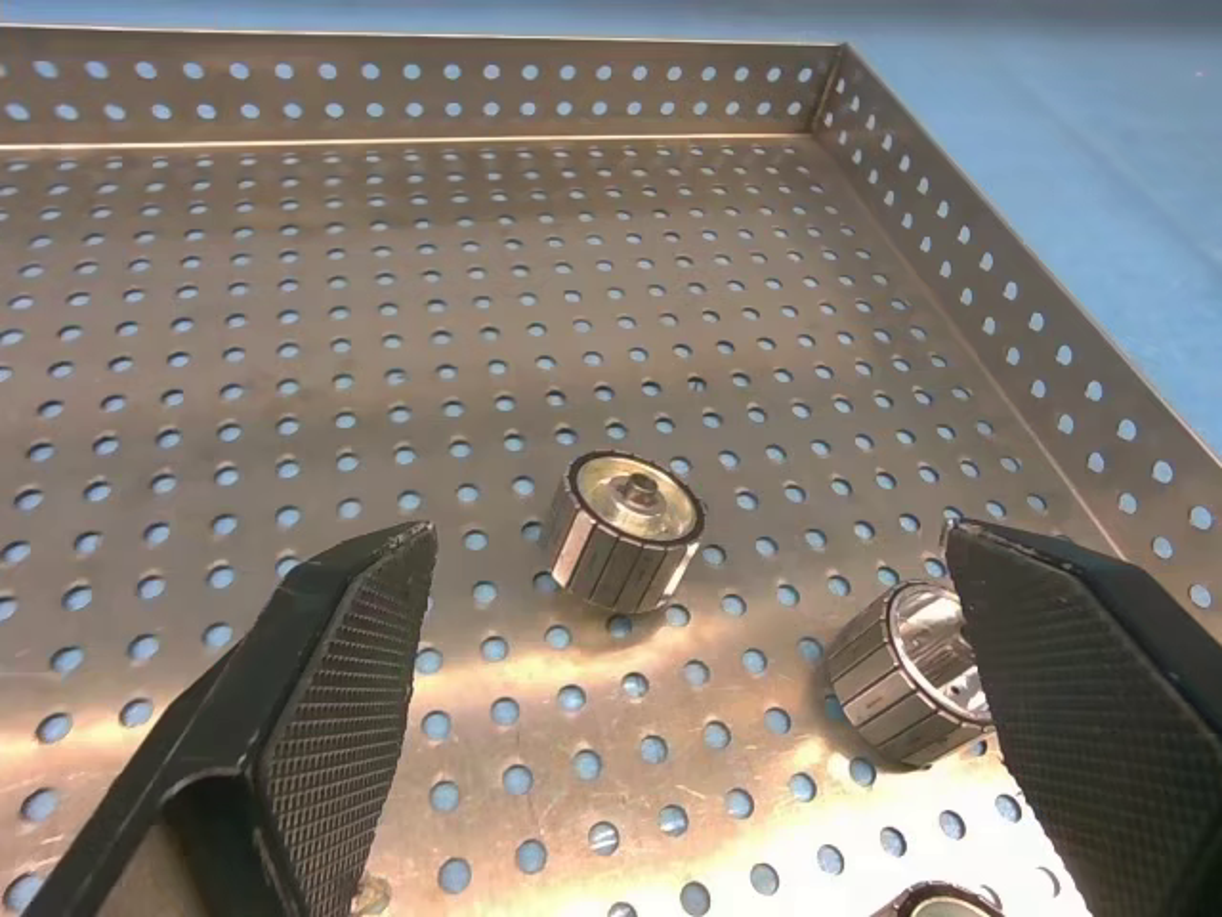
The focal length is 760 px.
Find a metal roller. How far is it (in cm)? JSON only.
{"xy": [625, 524], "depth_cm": 17.8}
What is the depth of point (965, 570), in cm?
9.9
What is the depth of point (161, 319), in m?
0.240
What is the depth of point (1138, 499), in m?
0.232
